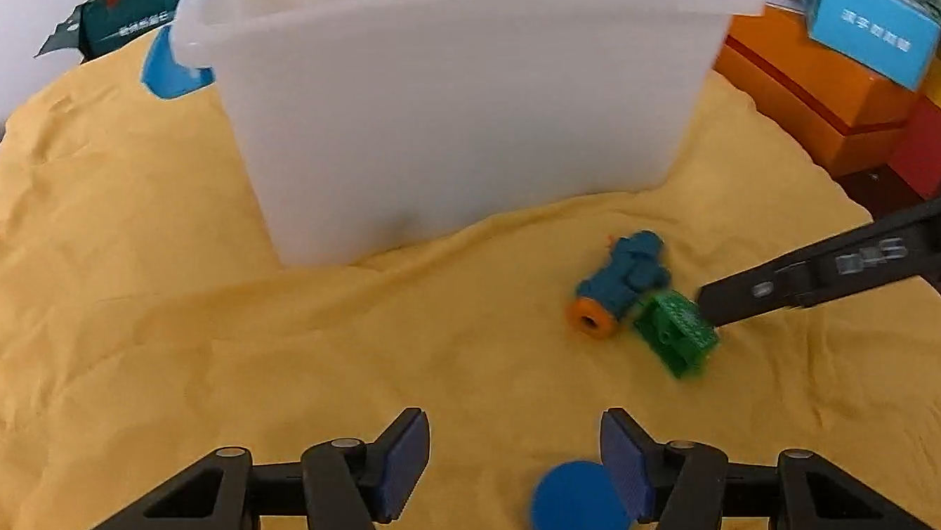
yellow cloth pixel:
[128, 308]
blue disc (x, y):
[576, 509]
white plastic bin (x, y):
[443, 103]
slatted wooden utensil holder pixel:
No slatted wooden utensil holder in this image
light blue box position in the image:
[873, 27]
